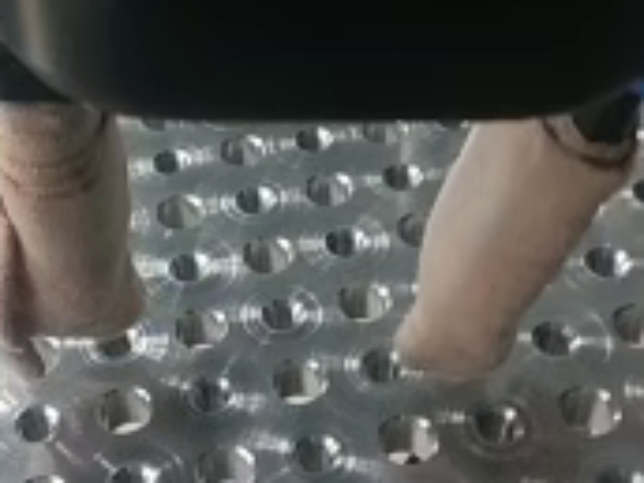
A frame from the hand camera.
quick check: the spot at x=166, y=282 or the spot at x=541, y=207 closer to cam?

spot at x=541, y=207

